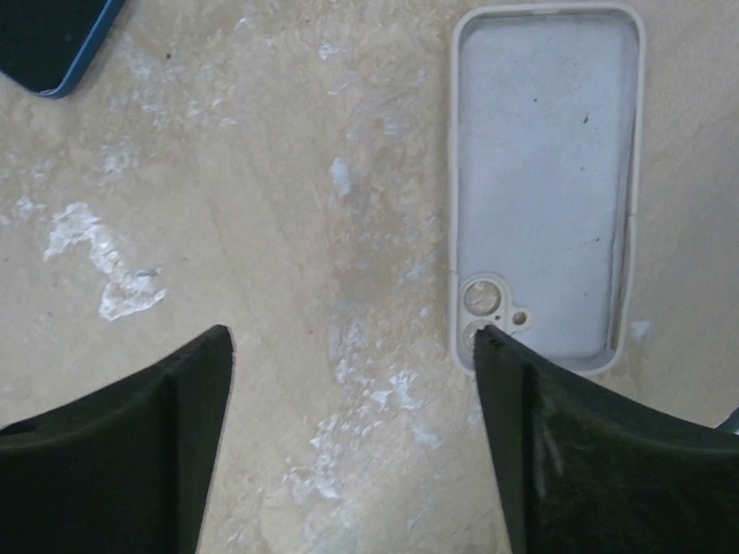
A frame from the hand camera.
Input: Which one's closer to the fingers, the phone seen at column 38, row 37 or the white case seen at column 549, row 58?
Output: white case
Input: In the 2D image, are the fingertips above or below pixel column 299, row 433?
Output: above
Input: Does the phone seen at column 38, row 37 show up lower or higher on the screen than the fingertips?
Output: higher
